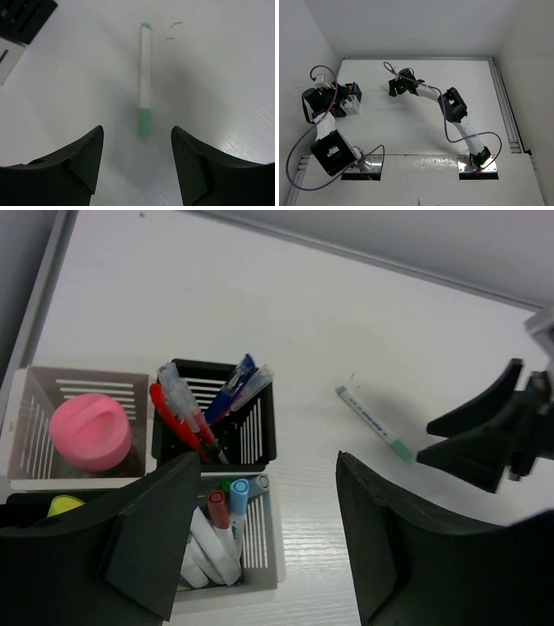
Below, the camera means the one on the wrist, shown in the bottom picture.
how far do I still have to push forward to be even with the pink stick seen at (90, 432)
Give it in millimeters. 35 millimeters
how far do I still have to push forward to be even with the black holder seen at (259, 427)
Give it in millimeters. 84 millimeters
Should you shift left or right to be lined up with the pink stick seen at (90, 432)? Left
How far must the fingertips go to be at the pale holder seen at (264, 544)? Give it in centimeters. 11.3 centimeters
